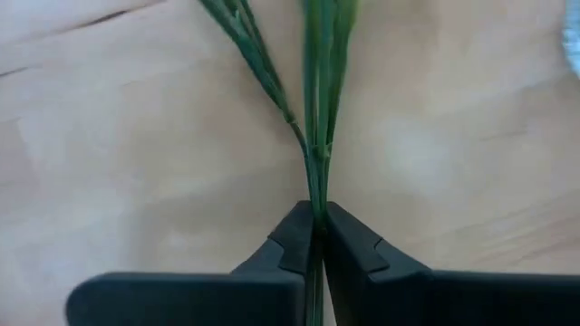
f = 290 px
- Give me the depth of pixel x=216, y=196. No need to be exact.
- 111mm
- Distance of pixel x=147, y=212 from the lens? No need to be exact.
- 110mm
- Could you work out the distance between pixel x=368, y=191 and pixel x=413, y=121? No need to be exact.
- 32mm
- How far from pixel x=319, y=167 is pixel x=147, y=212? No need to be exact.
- 67mm
